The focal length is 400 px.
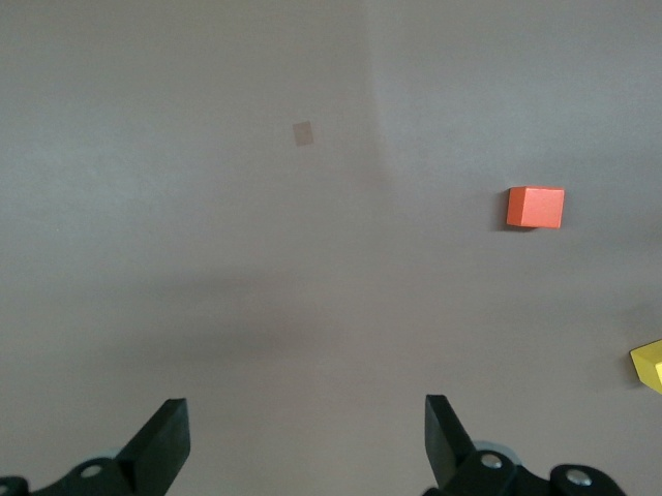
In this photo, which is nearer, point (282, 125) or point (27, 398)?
point (282, 125)

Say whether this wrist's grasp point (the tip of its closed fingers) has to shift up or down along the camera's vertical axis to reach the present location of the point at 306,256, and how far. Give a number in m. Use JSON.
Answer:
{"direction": "up", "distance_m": 0.057}

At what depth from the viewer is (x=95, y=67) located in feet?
1.721

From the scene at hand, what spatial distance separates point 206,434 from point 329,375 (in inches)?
8.11

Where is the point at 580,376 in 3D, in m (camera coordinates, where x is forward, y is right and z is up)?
(0.561, 0.348, -0.175)

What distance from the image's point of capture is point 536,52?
506mm

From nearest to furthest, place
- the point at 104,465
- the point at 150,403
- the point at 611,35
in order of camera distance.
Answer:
the point at 104,465 < the point at 611,35 < the point at 150,403

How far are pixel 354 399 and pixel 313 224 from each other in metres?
0.257

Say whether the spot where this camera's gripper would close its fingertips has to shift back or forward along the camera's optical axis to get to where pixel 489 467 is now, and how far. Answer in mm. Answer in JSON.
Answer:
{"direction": "back", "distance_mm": 63}

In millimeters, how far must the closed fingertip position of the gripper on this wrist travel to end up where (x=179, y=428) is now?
50

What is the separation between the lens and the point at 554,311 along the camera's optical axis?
55.0cm

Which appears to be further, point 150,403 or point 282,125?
point 150,403

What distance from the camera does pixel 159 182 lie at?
54.2cm

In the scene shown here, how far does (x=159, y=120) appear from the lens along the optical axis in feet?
1.743

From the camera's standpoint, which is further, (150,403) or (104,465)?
(150,403)

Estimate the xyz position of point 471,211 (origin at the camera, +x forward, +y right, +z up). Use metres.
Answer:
(0.535, 0.183, 0.055)

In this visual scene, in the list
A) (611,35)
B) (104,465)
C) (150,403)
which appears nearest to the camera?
(104,465)

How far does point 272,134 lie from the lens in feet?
1.737

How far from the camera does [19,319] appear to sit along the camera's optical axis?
574 millimetres

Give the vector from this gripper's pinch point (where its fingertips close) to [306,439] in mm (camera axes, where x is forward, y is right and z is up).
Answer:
(422, -30, -213)

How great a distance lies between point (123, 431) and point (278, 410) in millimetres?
237

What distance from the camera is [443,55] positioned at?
1.673 ft

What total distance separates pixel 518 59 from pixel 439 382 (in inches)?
17.53

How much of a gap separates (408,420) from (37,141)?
64.5cm

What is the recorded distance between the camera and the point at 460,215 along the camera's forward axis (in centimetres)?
53.6

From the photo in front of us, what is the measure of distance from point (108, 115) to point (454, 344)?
1.859 feet

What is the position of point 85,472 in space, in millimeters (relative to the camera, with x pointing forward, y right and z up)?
(102, -64, -57)
